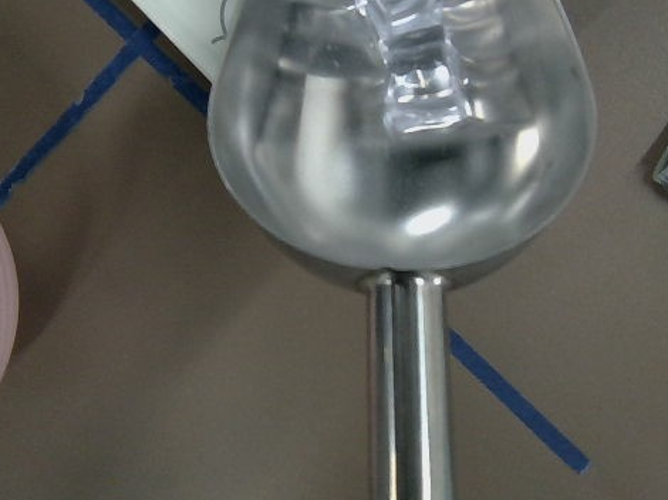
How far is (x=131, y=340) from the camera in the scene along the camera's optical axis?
1.175 ft

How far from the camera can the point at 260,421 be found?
1.164 feet

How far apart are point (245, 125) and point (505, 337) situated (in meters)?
0.229

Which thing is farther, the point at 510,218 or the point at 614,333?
the point at 614,333

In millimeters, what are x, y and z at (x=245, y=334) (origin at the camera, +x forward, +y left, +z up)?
(352, 47, -45)

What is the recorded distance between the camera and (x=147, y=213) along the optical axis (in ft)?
1.157

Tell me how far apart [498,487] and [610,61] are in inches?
8.95

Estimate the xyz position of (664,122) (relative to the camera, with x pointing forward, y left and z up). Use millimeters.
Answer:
(326, -167, 64)

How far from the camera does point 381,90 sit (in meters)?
0.154

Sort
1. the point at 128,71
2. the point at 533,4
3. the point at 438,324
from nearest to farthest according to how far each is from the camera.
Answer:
the point at 438,324 → the point at 533,4 → the point at 128,71

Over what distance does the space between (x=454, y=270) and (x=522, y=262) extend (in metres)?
0.208

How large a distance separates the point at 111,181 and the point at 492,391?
230 mm

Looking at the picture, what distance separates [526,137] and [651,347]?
232 millimetres

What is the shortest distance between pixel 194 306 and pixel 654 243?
0.241 meters

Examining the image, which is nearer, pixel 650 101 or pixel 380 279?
pixel 380 279

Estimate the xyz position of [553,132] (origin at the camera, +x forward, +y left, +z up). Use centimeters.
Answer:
(15.1, -5.1, 2.7)

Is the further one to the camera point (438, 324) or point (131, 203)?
point (131, 203)

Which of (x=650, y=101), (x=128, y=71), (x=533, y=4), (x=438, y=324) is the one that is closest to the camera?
(x=438, y=324)

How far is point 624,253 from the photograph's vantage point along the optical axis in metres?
0.332

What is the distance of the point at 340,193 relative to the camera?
14.5cm

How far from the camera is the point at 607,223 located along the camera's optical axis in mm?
332

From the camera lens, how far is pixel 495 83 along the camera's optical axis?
15.3cm

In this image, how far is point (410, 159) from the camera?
0.147 m
